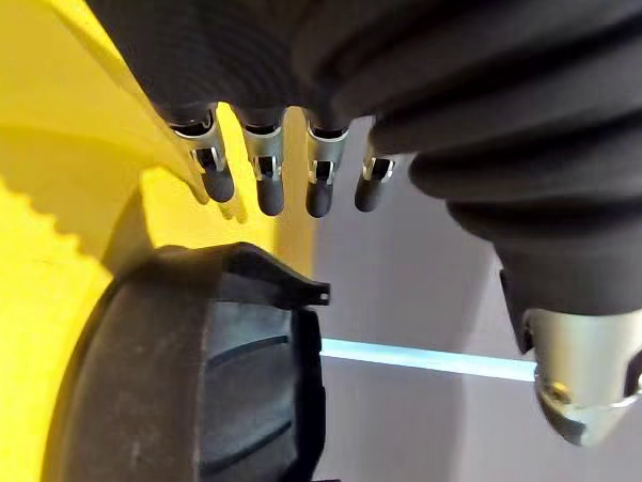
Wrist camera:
Comparing the surface at (603, 285) with the surface at (67, 79), the nearer to the camera is the surface at (603, 285).
Behind the surface at (339, 104), at a greater camera distance, sits the surface at (435, 313), by 52.1 cm.
The distance from the camera to the surface at (167, 354) is 11.2 cm.
The surface at (276, 181) appears at a camera distance of 16.7 cm.
The camera is separated from the surface at (631, 370) by 9.7 cm.
The surface at (631, 370) and the surface at (603, 285) sit about 4.9 cm from each other.
